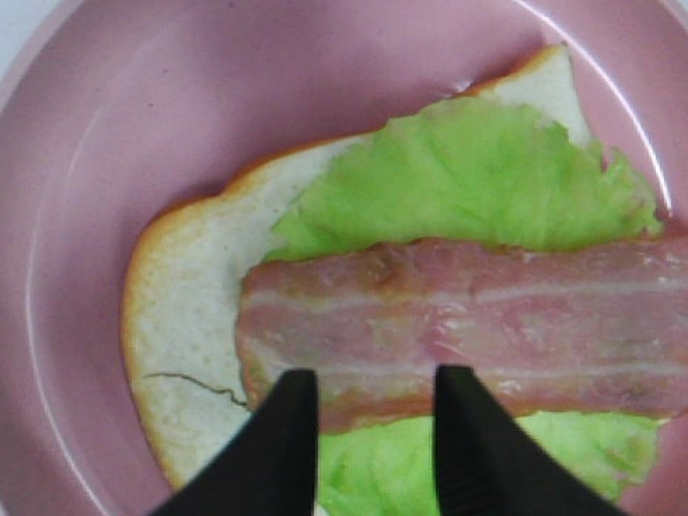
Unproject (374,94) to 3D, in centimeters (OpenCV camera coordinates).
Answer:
(0.8, -4.4, 18.6)

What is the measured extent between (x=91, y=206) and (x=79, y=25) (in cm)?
4.4

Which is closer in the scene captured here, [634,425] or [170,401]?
[170,401]

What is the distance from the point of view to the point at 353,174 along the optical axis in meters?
0.166

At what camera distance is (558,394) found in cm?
17.2

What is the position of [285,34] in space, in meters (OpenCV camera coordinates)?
(-0.015, -0.058, 0.179)

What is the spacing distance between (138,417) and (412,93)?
10.9 cm

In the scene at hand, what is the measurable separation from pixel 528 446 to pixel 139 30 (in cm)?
13.1

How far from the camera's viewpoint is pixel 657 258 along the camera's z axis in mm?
176

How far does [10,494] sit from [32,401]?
0.80 inches

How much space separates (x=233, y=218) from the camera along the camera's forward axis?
16.5 cm

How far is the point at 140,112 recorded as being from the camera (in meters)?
0.175

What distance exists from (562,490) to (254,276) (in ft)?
0.312

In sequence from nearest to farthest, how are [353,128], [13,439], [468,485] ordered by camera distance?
[468,485] → [13,439] → [353,128]

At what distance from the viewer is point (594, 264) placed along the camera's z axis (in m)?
0.173

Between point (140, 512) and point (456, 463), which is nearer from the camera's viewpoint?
point (456, 463)

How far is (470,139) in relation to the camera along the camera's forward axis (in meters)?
0.172

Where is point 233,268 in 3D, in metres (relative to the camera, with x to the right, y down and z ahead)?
(-0.026, 0.002, 0.165)

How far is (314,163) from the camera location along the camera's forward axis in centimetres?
16.7

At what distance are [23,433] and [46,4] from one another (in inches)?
4.08

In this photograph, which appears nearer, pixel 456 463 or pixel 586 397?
pixel 456 463

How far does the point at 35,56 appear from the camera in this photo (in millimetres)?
150

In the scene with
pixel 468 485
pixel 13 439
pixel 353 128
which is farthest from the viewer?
pixel 353 128
